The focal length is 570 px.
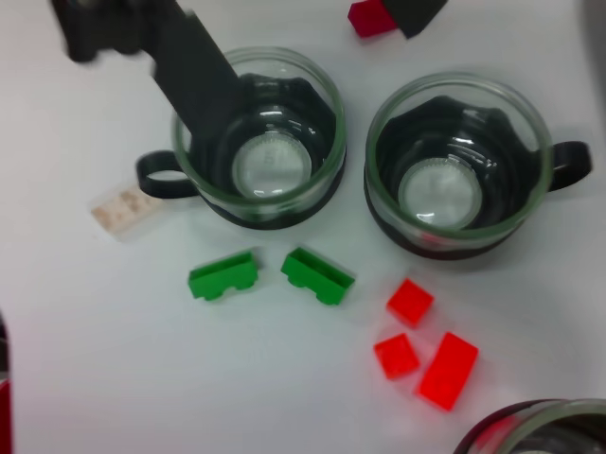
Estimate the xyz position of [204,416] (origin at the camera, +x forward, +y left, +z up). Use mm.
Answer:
(260, 47, -85)

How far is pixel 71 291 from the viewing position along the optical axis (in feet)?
0.92

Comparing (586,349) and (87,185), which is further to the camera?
(87,185)

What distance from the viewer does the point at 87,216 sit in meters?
0.29

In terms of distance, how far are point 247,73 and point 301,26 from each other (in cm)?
6.3

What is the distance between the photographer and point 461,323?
0.26 metres

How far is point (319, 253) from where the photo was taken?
27.7 centimetres

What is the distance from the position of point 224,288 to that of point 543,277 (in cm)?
14.7

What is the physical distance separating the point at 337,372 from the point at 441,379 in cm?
4.7

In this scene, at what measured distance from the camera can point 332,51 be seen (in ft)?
1.01

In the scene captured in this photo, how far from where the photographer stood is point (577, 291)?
0.27 metres

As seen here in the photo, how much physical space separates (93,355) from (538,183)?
21.2cm

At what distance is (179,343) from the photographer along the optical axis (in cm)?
27.0

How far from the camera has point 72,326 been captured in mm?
275

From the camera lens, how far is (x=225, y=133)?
28.3cm

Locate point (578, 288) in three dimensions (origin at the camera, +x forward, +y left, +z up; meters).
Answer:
(0.265, -0.123, -0.028)

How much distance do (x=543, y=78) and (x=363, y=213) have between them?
117 millimetres

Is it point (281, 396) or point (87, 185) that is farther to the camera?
point (87, 185)

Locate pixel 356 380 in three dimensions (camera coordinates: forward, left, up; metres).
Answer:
(0.260, -0.022, -0.069)

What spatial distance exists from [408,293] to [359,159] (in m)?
0.07
